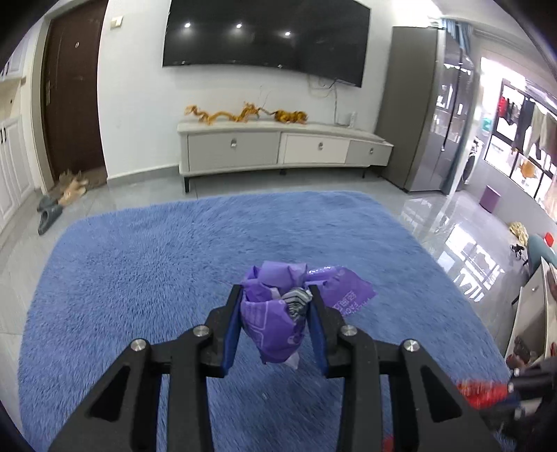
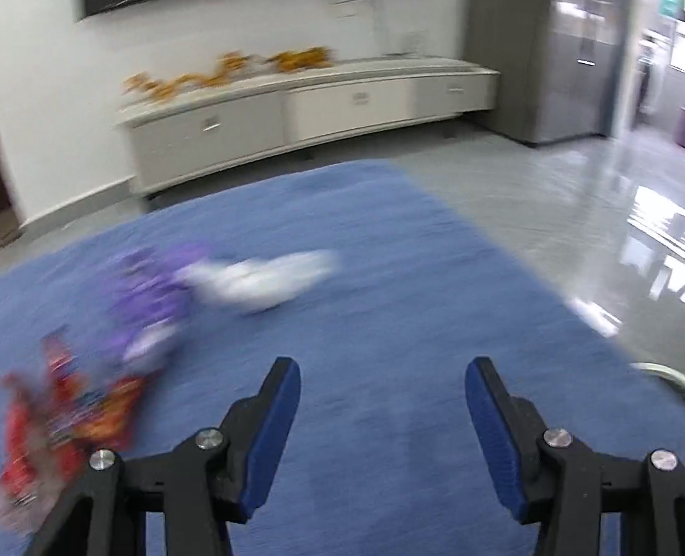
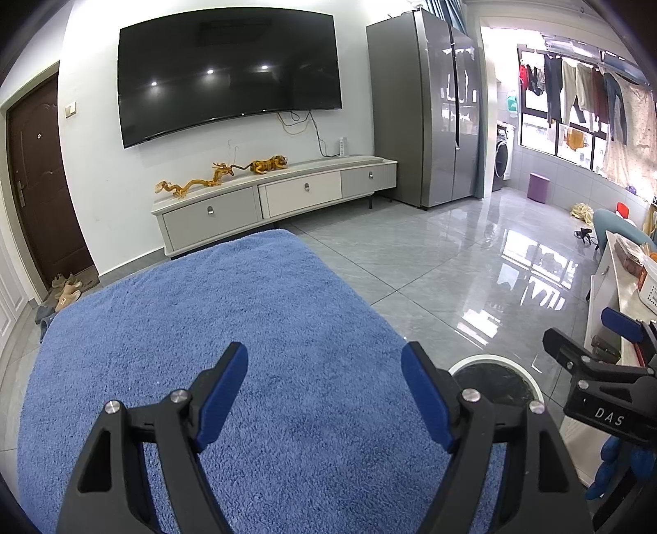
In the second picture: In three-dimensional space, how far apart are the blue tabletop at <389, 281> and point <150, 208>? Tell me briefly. approx 1.33m
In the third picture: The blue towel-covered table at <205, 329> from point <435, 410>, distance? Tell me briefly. roughly 0.29m
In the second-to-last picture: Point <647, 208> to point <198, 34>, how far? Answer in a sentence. My estimate is 2.16m.
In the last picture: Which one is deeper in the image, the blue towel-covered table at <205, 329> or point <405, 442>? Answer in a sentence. The blue towel-covered table at <205, 329> is deeper.
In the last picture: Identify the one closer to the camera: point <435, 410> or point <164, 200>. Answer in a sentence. Point <435, 410> is closer to the camera.
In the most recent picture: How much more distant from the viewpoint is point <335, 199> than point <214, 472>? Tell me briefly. Roughly 1.65m.
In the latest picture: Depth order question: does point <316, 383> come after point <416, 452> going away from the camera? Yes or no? yes
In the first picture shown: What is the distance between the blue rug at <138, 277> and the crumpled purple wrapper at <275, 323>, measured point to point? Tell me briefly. roughly 0.19m
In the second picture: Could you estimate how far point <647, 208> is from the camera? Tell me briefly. Maybe 1.36m.
